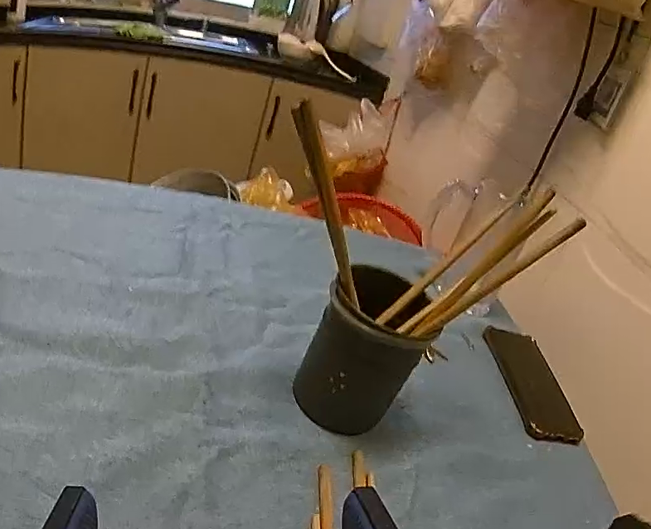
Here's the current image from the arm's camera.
- Give me the range from the camera to the spot at pixel [245, 395].
- 0.353 m
- What distance is the spot at pixel [553, 155] from the camera at?
- 0.777 m
- closest to cam between the spot at pixel [123, 103] and the spot at pixel [515, 505]?
- the spot at pixel [515, 505]
